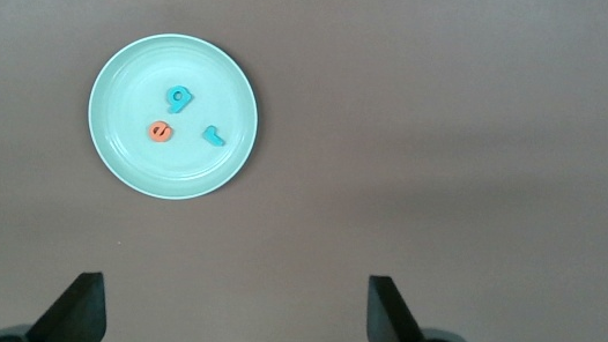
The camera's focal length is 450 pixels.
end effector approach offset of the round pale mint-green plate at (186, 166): 15.5 inches
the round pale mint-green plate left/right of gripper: left
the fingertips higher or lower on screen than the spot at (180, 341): higher
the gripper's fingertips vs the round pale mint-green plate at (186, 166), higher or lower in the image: lower
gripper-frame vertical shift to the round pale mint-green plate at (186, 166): down: 1.6 inches
